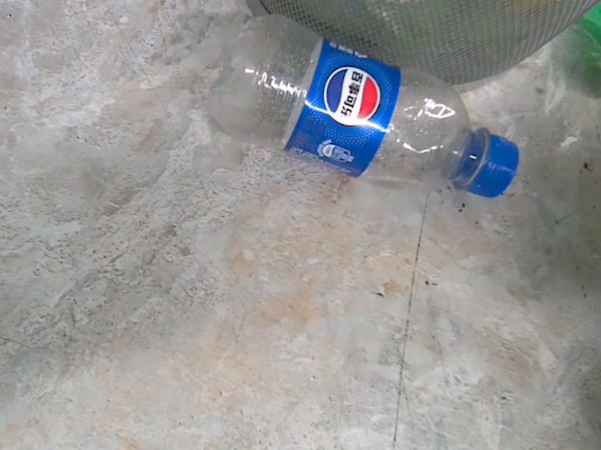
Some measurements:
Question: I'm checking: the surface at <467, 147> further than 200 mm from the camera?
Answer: yes

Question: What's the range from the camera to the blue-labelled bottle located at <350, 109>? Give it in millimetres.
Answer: It's about 262 mm away.

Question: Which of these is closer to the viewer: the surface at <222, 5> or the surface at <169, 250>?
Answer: The surface at <169, 250> is the nearer one.

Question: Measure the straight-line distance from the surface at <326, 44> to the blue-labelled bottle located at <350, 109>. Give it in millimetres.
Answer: Estimated: 34 mm.

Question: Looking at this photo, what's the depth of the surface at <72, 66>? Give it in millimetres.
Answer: 293 mm or so.

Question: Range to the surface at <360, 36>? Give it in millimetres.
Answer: Depth: 281 mm.

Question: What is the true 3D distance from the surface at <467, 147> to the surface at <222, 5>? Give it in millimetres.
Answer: Looks like 164 mm.

